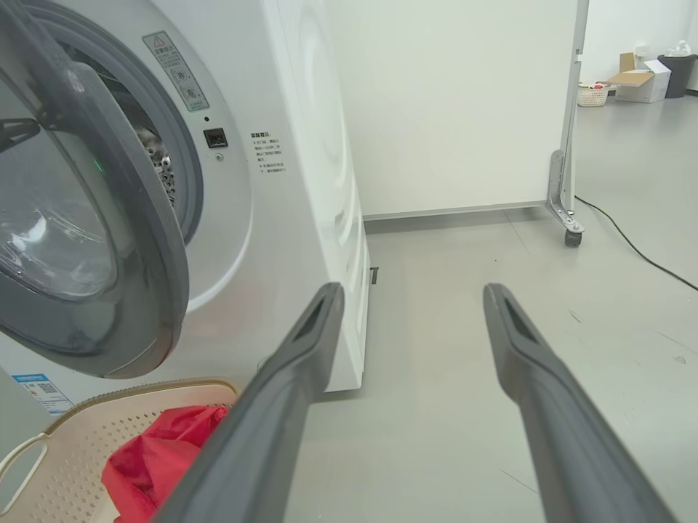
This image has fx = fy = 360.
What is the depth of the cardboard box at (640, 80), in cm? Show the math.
Actual size ≈ 36.1 cm
Edge pixels: (616, 74), (667, 87)
Apparent size = √((667 − 616)² + (87 − 74)²) = 53 px
Depth = focal length × actual size ÷ apparent size = 360 × 36.1 ÷ 53 = 245.2 cm
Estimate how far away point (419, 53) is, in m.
0.879
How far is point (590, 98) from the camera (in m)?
2.597
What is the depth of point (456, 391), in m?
0.643
